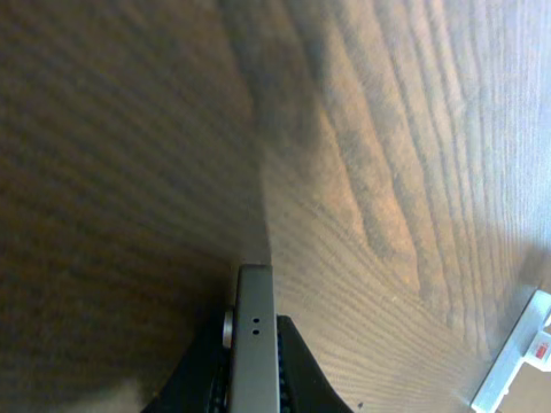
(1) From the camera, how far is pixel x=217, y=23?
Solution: About 67 millimetres.
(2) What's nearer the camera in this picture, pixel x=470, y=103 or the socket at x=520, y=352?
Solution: Pixel x=470, y=103.
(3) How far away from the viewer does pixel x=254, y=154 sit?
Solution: About 85 millimetres.
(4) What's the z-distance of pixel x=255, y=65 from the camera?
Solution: About 76 millimetres.
